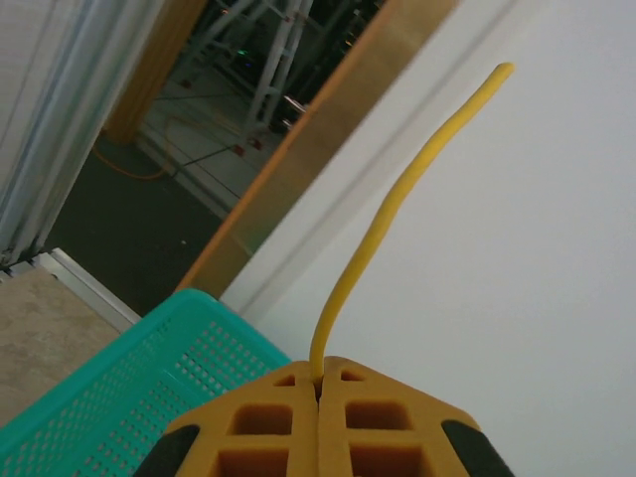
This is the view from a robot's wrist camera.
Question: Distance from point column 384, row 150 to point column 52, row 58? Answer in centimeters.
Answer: 33.7

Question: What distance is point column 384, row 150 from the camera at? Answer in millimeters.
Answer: 434

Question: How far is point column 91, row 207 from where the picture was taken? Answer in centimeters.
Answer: 163.9

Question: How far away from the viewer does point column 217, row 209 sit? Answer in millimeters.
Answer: 2248

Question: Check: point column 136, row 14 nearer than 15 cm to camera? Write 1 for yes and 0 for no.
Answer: 0

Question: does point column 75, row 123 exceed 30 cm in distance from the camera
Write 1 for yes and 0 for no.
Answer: 1

